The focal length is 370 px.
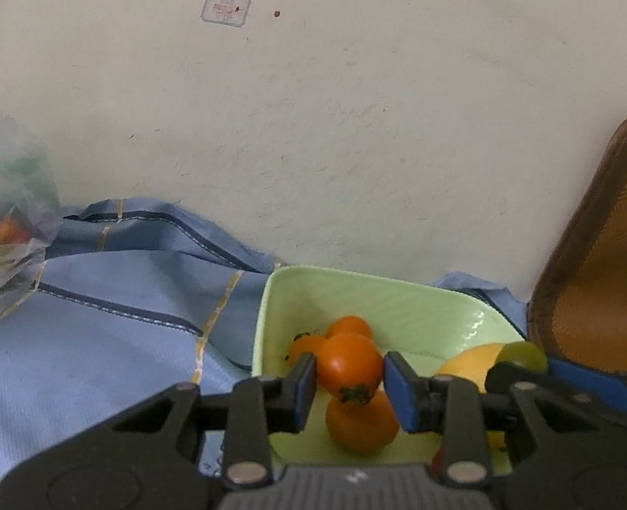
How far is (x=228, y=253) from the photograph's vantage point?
29.6 cm

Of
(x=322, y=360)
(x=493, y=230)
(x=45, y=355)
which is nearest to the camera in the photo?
(x=322, y=360)

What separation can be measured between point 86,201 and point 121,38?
0.14 m

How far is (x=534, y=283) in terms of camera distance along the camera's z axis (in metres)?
0.34

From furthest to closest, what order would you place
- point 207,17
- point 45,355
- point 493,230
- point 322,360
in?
1. point 493,230
2. point 207,17
3. point 45,355
4. point 322,360

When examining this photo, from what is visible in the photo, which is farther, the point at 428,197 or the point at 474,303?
the point at 428,197

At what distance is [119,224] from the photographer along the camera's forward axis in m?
0.28

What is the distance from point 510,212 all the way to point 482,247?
0.04m

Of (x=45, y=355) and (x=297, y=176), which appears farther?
(x=297, y=176)

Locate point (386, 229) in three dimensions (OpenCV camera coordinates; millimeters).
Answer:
(61, -22, 311)

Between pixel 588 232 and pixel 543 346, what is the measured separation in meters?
0.12

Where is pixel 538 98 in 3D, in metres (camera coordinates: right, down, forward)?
(0.184, -0.136, 0.253)

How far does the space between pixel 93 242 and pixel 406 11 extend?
0.984ft

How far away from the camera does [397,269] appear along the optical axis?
329 mm

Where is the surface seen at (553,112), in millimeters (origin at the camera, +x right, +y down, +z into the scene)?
(203, -128, 258)

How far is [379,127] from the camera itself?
0.27 metres

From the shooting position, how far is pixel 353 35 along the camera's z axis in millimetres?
236

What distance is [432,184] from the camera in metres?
0.29

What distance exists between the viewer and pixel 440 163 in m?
0.28

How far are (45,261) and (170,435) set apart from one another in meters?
0.25

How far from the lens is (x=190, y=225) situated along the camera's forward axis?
0.956 feet

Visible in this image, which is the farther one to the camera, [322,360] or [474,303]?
[474,303]

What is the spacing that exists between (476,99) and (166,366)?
0.949 feet
